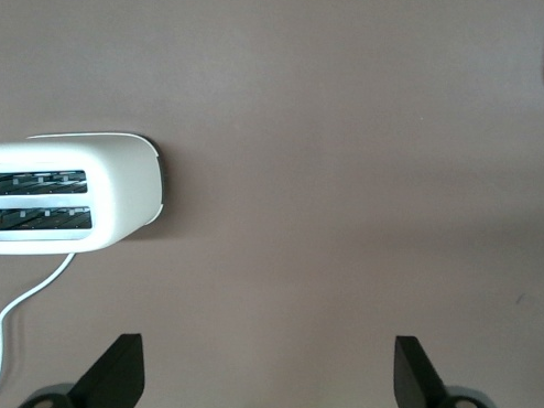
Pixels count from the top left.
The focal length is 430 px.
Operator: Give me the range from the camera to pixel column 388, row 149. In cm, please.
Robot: ~60.5 cm
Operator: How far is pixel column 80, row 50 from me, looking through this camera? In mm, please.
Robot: ~617 mm
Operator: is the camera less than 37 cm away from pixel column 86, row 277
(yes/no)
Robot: no
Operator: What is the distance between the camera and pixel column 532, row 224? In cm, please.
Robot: ~60.6 cm
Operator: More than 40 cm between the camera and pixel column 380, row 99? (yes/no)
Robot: yes
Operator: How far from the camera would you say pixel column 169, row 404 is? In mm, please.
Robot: ~723 mm
